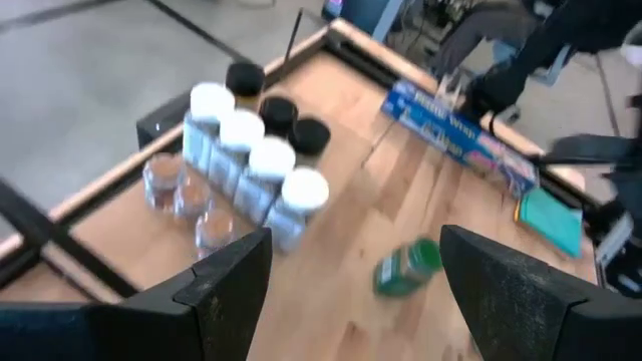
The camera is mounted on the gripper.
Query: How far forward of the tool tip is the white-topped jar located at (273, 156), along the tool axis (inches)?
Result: The white-topped jar located at (273, 156) is 8.5 in ahead.
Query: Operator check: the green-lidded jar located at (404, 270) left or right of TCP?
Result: Right, as far as I can tell.
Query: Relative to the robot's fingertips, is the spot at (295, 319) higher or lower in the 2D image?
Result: In the 2D image, the spot at (295, 319) appears lower than the robot's fingertips.
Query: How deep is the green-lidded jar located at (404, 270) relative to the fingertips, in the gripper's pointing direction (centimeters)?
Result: Estimated 23.3 cm.
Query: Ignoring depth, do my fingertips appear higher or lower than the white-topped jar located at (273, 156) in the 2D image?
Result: In the 2D image, the fingertips appear lower than the white-topped jar located at (273, 156).
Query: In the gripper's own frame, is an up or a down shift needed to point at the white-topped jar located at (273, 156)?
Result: For pointing at the white-topped jar located at (273, 156), the required vertical shift in gripper coordinates is down.
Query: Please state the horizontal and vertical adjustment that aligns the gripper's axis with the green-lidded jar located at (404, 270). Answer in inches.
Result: The sideways and vertical offset from the gripper's axis to the green-lidded jar located at (404, 270) is 3.4 in right and 6.9 in down.
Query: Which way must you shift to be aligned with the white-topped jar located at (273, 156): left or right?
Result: Left, as far as I can tell.
